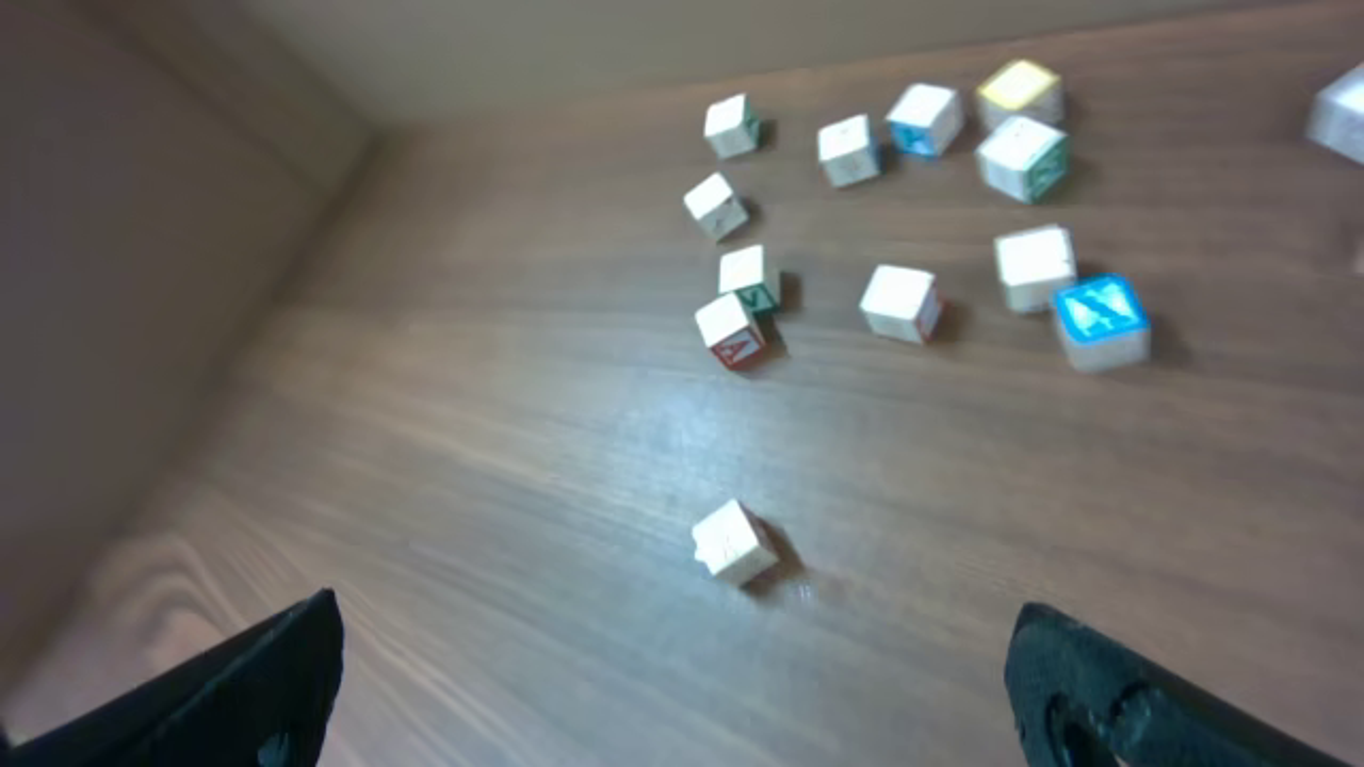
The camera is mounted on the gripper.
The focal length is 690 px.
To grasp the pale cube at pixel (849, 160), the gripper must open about 3cm.
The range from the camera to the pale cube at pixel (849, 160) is 45cm.
